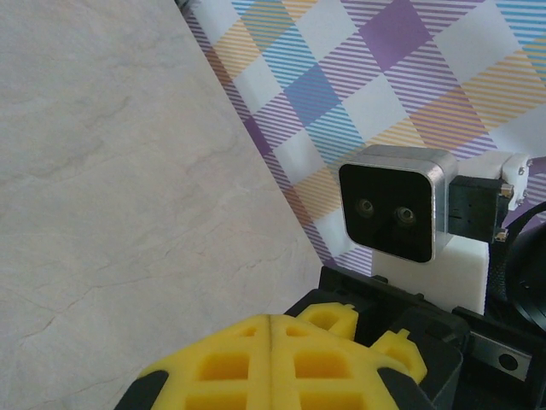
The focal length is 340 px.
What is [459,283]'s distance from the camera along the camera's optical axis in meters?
0.141

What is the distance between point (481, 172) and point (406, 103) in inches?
20.01

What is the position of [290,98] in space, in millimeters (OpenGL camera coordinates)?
(45, 217, -677)

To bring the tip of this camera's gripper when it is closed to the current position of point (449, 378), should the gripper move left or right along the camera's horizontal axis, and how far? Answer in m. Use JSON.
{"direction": "right", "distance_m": 0.057}

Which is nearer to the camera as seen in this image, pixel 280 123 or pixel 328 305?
pixel 328 305

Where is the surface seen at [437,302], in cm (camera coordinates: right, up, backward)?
(7.7, -4.4, -15.2)

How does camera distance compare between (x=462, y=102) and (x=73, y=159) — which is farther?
(x=462, y=102)

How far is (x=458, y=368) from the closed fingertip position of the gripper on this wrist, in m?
0.067

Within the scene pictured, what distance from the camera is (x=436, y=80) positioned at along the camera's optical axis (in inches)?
21.61

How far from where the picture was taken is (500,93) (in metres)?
0.514

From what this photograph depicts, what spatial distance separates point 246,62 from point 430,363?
0.699 m

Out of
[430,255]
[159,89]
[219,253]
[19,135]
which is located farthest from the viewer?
[159,89]

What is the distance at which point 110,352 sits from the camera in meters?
0.296

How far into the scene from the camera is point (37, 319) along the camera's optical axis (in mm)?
267

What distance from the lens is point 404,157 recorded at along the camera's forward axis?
5.05 inches

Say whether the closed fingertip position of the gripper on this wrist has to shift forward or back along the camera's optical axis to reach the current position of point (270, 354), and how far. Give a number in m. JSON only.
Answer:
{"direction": "back", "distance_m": 0.025}

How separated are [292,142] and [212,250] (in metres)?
0.343

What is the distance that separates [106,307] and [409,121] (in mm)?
541

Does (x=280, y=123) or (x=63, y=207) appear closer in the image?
(x=63, y=207)

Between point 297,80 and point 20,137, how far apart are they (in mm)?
487

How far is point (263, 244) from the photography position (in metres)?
0.532

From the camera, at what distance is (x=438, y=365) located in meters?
0.110

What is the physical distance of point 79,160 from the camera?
35.6 cm

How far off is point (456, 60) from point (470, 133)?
119 millimetres

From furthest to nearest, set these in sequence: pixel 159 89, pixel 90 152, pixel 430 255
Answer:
pixel 159 89, pixel 90 152, pixel 430 255

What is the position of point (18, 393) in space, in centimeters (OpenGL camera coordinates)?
(-18.0, -13.5, -23.9)

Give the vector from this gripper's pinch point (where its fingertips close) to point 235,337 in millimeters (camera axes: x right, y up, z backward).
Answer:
(-8, 5, 17)
